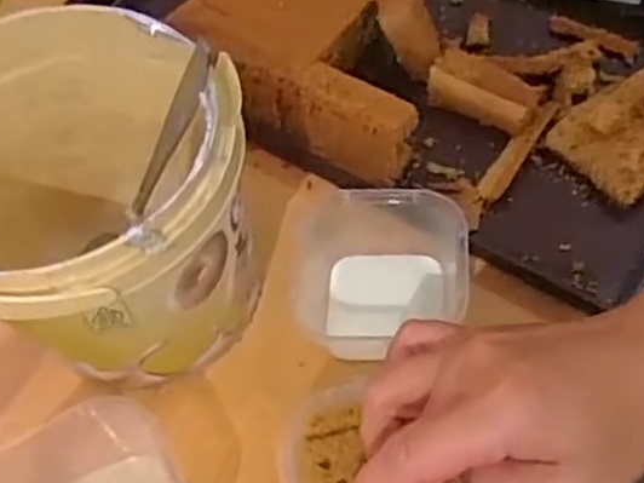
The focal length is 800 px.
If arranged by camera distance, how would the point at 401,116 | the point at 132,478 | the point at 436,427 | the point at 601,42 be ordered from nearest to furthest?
the point at 436,427
the point at 132,478
the point at 401,116
the point at 601,42

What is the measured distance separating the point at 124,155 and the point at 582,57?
0.822 feet

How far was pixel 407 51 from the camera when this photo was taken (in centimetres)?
43.7

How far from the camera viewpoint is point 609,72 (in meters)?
0.448

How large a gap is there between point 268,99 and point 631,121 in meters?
0.189

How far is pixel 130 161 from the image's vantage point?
16.25 inches

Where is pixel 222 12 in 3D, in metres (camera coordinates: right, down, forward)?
(-0.049, -0.122, 0.451)

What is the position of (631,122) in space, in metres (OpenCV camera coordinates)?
(0.164, -0.063, 0.404)

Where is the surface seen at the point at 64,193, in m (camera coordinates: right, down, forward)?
(-0.121, -0.023, 0.421)

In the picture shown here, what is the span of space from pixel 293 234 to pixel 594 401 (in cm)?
21.5

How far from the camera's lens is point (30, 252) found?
40.6 centimetres

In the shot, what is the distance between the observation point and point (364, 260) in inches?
15.81

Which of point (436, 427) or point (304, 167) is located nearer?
point (436, 427)

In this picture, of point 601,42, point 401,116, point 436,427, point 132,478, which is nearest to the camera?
point 436,427

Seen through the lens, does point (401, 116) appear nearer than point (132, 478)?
No

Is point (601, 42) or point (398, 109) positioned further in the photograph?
point (601, 42)

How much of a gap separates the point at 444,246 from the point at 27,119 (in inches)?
7.78

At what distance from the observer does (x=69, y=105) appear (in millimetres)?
386

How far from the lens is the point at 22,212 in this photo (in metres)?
0.402

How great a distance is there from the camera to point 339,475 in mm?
316

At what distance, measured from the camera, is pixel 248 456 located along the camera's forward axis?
1.203ft

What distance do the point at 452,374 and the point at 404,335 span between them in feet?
0.156

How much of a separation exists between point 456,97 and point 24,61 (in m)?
0.207
